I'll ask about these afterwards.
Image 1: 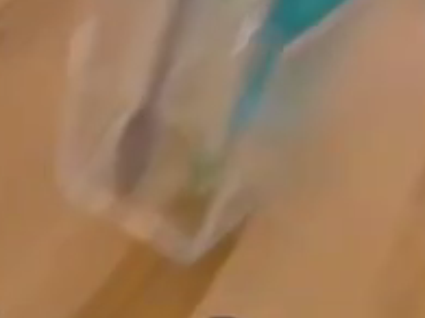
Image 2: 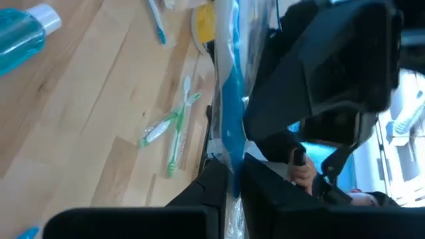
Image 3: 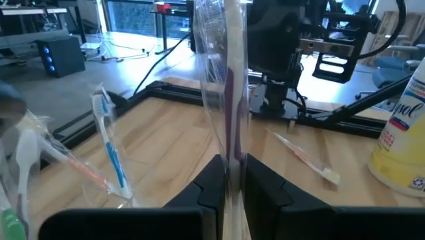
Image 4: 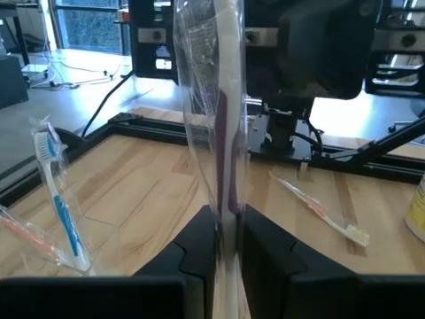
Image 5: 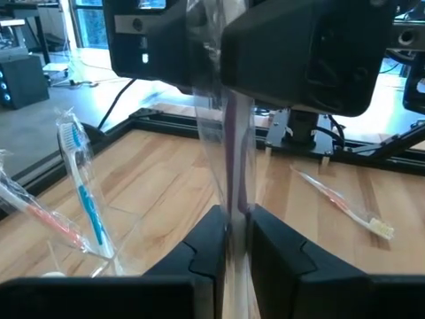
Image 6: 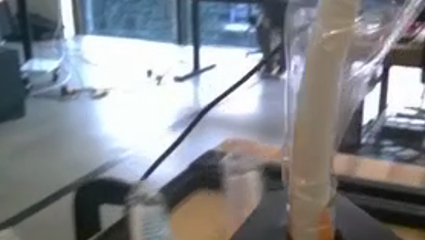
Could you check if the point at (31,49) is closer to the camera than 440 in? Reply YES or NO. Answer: YES
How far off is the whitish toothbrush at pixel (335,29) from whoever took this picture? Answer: ~3.0 in
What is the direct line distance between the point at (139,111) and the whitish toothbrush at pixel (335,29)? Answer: ~148.7 in
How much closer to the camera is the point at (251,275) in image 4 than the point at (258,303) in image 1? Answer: 5.3 in
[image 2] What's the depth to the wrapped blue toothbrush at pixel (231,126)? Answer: ~3.5 in
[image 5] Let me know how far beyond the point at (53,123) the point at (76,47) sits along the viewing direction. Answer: ~83.0 in
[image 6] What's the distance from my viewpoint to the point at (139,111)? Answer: ~150.0 in
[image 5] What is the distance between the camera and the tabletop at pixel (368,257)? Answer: ~13.4 in
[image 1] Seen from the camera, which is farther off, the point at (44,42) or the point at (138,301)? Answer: the point at (44,42)
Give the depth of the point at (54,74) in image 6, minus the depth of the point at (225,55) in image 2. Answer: 171.4 in
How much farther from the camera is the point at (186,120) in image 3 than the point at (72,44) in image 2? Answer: 12.4 in
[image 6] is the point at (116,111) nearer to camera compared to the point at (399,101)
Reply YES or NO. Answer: NO
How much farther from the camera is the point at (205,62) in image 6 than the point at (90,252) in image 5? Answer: 187.5 in
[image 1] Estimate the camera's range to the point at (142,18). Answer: ~12.2 in
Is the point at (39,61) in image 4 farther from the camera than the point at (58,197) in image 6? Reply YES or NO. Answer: YES
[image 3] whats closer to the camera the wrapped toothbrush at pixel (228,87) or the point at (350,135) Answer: the wrapped toothbrush at pixel (228,87)
